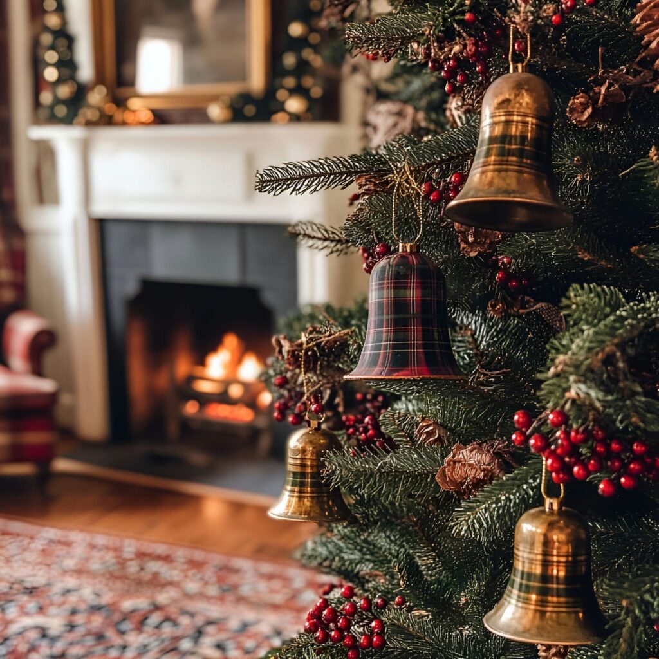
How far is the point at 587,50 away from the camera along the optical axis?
0.84 m

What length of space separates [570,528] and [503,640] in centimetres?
26

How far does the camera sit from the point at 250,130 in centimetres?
317

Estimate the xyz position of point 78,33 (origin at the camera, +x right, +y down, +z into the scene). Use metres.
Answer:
(-1.18, -1.39, 3.74)

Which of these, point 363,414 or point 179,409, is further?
point 179,409

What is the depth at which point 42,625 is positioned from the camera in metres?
2.14

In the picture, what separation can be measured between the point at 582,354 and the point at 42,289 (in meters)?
3.94

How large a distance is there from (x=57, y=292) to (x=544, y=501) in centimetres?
376

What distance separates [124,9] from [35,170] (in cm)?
97

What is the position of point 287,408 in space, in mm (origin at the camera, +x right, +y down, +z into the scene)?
(-60, 112, 1134)

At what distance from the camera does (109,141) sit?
3.54 meters

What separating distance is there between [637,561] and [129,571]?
80.8 inches

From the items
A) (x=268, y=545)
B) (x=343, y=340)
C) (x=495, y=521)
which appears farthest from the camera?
(x=268, y=545)

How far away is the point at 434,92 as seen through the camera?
1.35 metres

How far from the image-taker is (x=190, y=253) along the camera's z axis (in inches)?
138

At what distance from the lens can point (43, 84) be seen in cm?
396

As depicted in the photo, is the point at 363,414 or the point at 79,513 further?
the point at 79,513

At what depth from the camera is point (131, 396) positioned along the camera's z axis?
386cm

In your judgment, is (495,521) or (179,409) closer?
(495,521)

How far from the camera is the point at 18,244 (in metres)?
4.09

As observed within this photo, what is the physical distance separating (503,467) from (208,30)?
3.01 m

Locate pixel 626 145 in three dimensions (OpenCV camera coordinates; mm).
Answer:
(297, -184, 799)

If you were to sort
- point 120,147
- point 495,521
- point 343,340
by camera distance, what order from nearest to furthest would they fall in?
point 495,521 → point 343,340 → point 120,147
